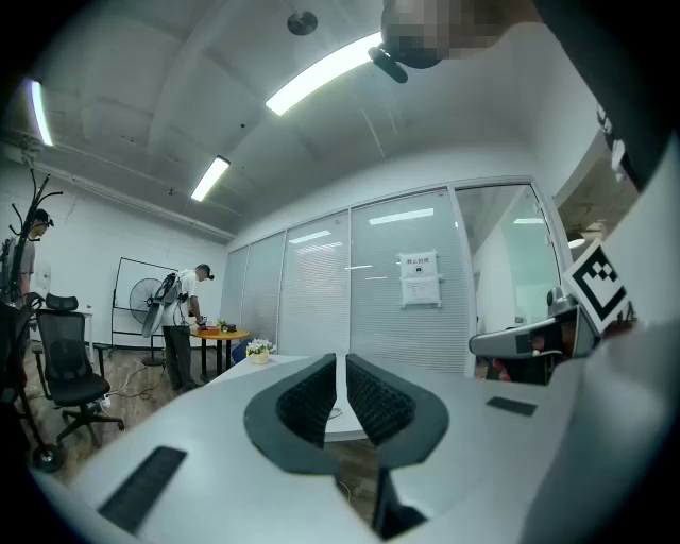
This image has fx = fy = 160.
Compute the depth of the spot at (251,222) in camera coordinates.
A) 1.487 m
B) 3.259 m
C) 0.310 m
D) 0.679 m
B
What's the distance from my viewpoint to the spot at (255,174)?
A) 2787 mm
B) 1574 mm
A
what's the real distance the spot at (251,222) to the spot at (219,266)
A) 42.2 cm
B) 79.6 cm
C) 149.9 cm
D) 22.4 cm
C
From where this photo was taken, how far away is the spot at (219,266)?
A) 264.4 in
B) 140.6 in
B
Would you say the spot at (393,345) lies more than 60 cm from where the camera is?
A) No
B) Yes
B
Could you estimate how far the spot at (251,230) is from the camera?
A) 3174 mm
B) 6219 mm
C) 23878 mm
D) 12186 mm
A
